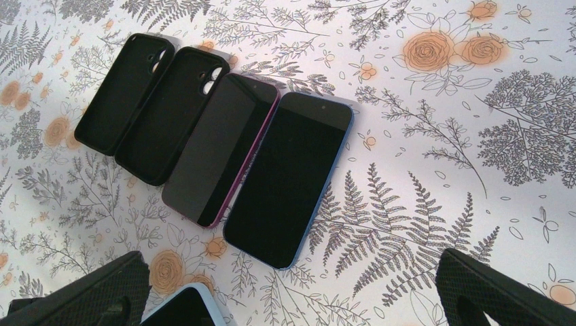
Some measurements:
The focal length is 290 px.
Operator: Camera's-eye view: which sideways move, left or right, would carry the gripper clear of the blue phone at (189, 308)?
Robot: right
Operator: To bring the blue phone and the gripper together by moving only the blue phone, which way should it go in the camera view: right or left?
Robot: right
